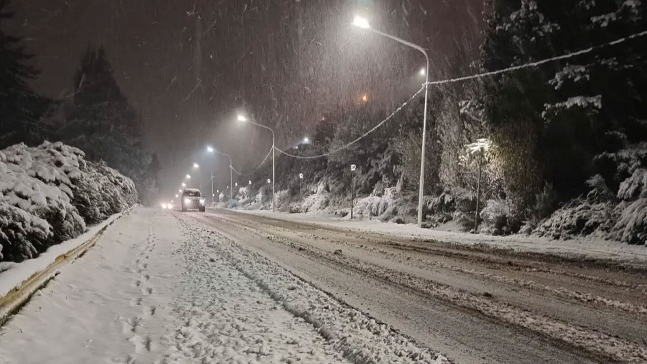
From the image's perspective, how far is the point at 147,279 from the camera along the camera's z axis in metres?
7.31

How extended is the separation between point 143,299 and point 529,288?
5809 millimetres

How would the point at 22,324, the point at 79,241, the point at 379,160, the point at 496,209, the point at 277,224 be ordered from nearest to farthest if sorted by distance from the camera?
the point at 22,324, the point at 79,241, the point at 496,209, the point at 277,224, the point at 379,160

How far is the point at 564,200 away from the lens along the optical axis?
17.0 meters

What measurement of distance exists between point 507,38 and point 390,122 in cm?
1483

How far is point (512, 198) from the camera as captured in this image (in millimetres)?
17625

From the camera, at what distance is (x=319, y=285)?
705 cm

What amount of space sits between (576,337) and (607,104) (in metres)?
15.7

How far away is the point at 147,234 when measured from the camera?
1488 centimetres

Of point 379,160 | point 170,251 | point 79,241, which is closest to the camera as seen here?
point 79,241

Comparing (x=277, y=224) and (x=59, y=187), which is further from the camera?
(x=277, y=224)

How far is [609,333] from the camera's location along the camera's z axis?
15.3ft

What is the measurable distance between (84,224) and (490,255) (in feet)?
31.9

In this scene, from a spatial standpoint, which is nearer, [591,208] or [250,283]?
[250,283]

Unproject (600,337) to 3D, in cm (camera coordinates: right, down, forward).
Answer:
(291, 163, 453)

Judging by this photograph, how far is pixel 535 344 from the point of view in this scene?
4.38 metres

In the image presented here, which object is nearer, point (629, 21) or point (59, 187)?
point (59, 187)

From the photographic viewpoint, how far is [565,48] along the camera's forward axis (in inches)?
723

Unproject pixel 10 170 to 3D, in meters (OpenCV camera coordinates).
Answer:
(-5.86, -0.21, 8.10)

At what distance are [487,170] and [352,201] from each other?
1076 centimetres

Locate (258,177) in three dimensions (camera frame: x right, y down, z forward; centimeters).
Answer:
(-1104, -72, 7356)

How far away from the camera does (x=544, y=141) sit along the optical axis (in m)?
18.0

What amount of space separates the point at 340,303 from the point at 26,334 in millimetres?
3553
